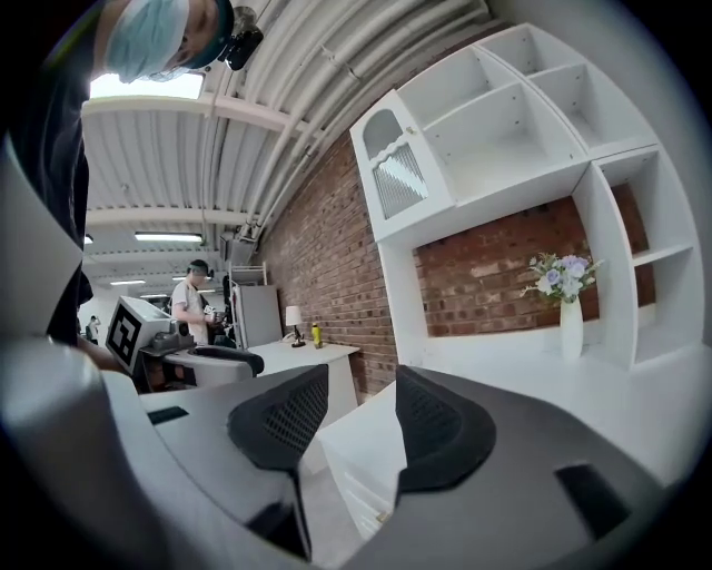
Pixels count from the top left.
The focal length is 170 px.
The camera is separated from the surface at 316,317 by 163cm.
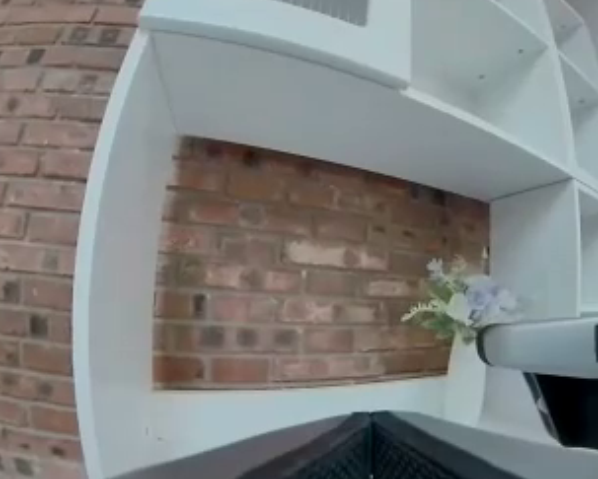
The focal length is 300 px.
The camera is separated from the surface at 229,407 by 46cm.
